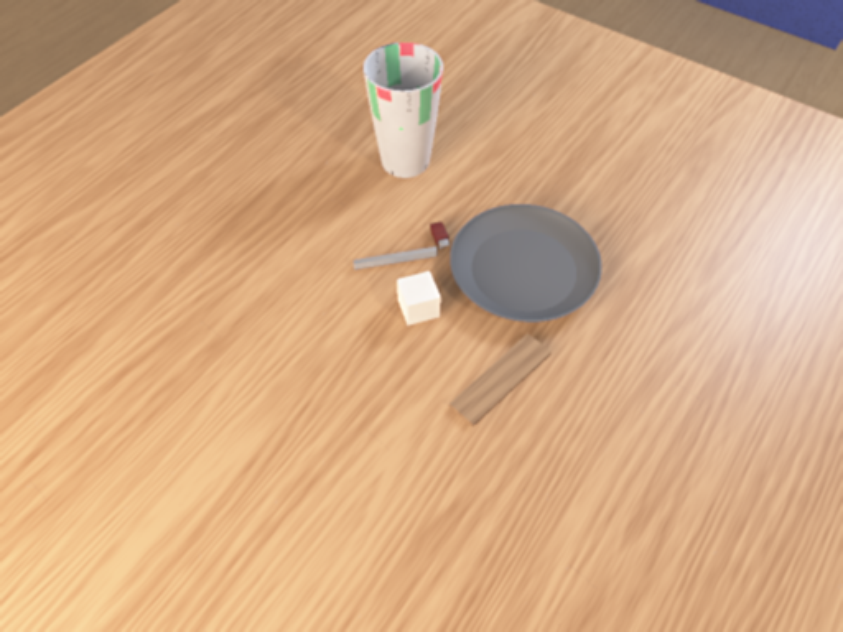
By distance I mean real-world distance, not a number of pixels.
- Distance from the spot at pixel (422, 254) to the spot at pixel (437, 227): 1.3in
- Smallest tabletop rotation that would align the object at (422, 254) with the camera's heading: 79 degrees
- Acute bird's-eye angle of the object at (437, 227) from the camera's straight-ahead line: 17 degrees
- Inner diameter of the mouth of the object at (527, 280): 5.0in
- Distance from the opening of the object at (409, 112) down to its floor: 4.0in
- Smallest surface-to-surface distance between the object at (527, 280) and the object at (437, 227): 0.4in
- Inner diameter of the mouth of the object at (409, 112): 2.6in
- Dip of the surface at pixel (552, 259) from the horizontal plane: 0 degrees
